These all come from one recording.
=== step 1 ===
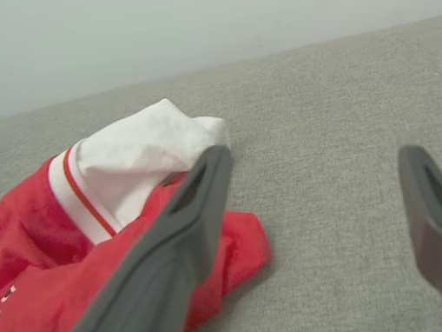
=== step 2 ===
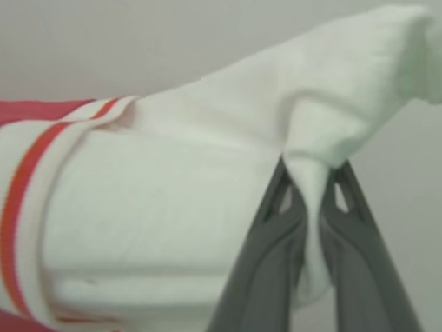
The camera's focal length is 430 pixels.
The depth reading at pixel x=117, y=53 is 317 millimetres.
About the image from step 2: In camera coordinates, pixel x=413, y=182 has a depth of 320 millimetres.
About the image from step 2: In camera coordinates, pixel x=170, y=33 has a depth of 302 millimetres.
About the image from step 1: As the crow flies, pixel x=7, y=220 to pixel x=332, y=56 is 285 millimetres.
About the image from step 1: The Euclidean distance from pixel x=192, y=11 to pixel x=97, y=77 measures 197 millimetres.
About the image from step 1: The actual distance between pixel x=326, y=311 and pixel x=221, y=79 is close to 282 millimetres.
